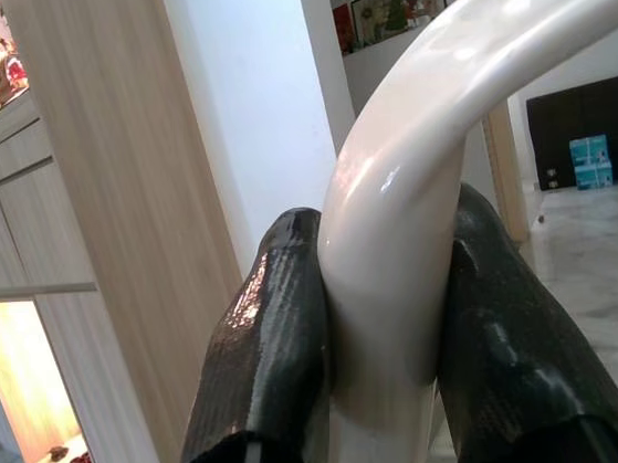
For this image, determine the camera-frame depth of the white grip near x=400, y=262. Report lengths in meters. Around 0.06 meters.
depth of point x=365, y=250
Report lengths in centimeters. Around 6 centimeters.
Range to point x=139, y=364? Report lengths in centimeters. Around 110 centimeters.
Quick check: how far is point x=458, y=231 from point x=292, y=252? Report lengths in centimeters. Around 3 centimeters.
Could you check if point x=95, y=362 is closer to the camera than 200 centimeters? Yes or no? Yes.
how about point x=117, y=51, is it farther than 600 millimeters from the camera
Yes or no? Yes.
